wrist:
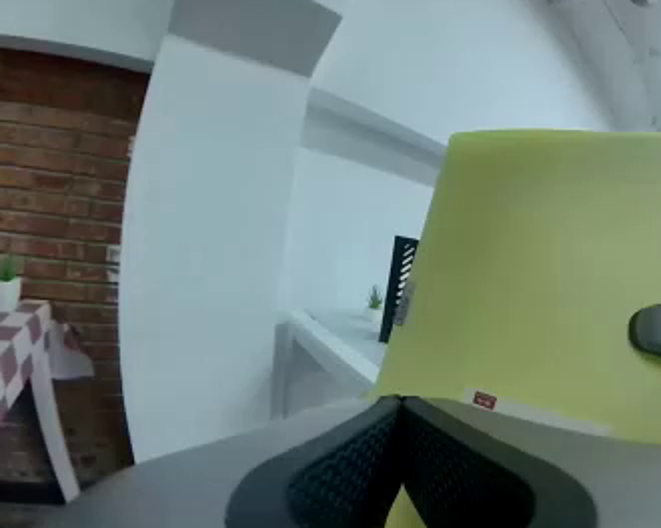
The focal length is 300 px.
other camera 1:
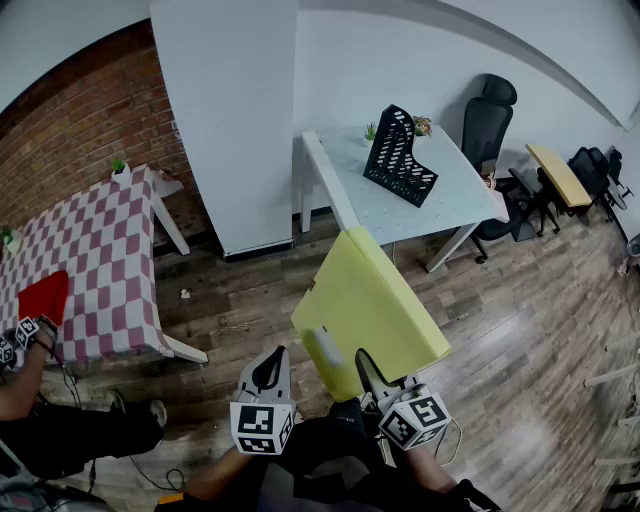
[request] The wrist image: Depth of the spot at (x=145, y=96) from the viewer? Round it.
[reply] It's roughly 0.7m from the lens.
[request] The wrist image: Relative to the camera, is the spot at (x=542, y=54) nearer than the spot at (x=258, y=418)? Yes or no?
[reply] No
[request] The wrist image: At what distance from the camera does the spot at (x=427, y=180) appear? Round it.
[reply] Depth: 1.3m.
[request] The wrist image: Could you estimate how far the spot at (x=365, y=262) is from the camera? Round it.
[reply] 1.2m from the camera.
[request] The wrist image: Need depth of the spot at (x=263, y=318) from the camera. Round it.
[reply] 0.9m.
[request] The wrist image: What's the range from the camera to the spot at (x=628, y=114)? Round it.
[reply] I'd say 2.4m.
